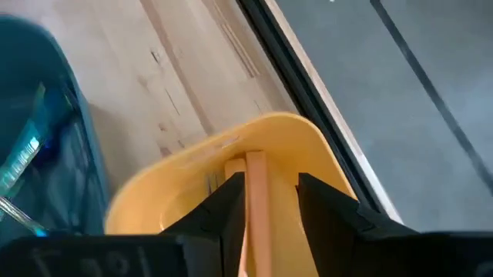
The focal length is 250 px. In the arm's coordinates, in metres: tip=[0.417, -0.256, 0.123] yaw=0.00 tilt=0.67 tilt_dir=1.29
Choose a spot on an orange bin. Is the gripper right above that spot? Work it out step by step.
Orange bin: pixel (289, 142)
Where the gripper would land: (235, 195)
Gap right in the picture: about 0.035 m
Gap up in the picture: about 0.039 m
Picture right, in the arm's axes = (cos(yaw), sin(yaw)) = (cos(0.00), sin(0.00)) = (1.000, 0.000)
Picture up, in the arm's axes = (-sin(yaw), cos(yaw)) = (0.000, 1.000)
Move = gap right * picture right + gap up * picture up = 0.035 * (1.000, 0.000) + 0.039 * (0.000, 1.000) = (0.035, 0.039) m
Goal = tip + move = (0.417, -0.256) + (0.035, 0.039) = (0.452, -0.217) m
Distance to move = sqrt(0.035^2 + 0.039^2) = 0.052 m
Lined up (within 0.02 m)? 0.052 >= 0.02, so no
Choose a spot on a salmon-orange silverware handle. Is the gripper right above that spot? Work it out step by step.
Salmon-orange silverware handle: pixel (256, 191)
Where the gripper would land: (235, 195)
Gap right in the picture: about 0.016 m
Gap up in the picture: about 0.003 m
Picture right, in the arm's axes = (cos(yaw), sin(yaw)) = (cos(0.00), sin(0.00)) = (1.000, 0.000)
Picture up, in the arm's axes = (-sin(yaw), cos(yaw)) = (0.000, 1.000)
Move = gap right * picture right + gap up * picture up = 0.016 * (1.000, 0.000) + 0.003 * (0.000, 1.000) = (0.016, 0.003) m
Goal = tip + move = (0.417, -0.256) + (0.016, 0.003) = (0.433, -0.253) m
Distance to move = sqrt(0.016^2 + 0.003^2) = 0.016 m
Lined up (within 0.02 m)? 0.016 < 0.02, so yes
